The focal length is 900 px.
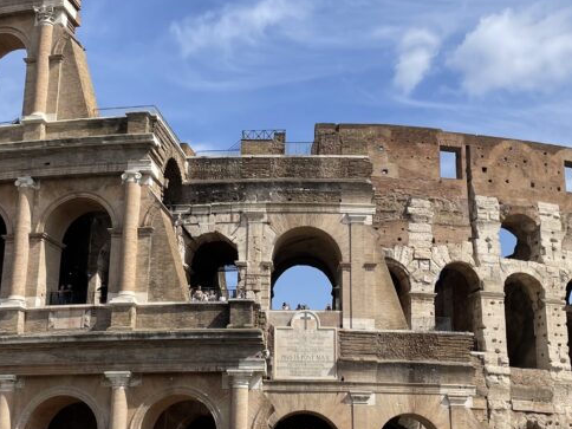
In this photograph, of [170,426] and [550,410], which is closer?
[170,426]

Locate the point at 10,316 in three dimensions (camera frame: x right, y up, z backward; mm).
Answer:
(-6502, -2400, -21041)

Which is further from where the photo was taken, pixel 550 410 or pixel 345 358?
pixel 550 410

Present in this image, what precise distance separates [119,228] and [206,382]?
14.0ft

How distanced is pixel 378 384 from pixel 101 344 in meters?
7.04

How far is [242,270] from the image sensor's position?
2432 centimetres

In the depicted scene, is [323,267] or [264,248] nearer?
[264,248]

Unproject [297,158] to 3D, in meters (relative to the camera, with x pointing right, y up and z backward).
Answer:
(0.31, 1.53, -24.97)

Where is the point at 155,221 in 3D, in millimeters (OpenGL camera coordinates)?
(-3125, -176, -21454)

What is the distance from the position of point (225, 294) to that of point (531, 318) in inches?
441

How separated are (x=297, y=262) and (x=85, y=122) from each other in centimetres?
924

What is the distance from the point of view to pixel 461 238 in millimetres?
28237

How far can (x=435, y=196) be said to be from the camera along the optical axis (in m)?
28.4

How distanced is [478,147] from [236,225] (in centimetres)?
930

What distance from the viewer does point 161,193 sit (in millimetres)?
23032

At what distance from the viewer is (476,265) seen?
28099 millimetres

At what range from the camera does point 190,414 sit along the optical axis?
71.8ft

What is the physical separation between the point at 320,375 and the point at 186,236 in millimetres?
5484

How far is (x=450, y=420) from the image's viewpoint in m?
22.4

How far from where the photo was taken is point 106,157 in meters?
21.8

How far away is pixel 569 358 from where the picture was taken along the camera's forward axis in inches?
1119
